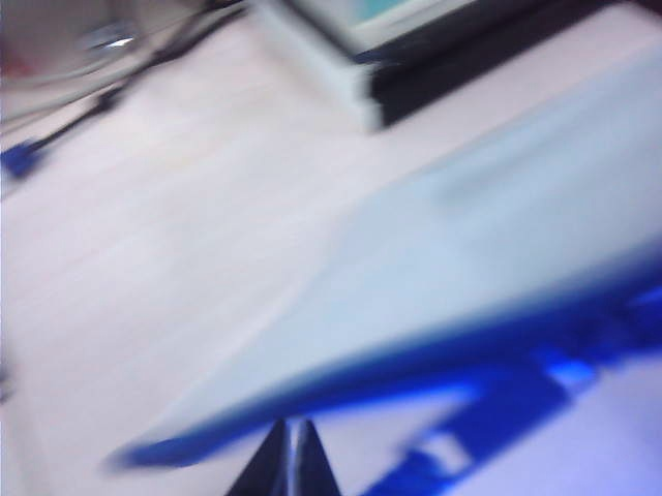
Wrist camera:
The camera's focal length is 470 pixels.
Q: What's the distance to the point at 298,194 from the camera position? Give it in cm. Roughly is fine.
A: 36
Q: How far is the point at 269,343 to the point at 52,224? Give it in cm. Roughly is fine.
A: 21
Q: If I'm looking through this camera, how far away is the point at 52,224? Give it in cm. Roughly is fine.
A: 37
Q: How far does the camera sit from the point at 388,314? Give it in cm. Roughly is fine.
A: 29
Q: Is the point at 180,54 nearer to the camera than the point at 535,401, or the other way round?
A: point at 535,401
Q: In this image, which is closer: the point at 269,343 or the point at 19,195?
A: point at 269,343
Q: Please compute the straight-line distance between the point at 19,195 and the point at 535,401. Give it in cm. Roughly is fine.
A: 42
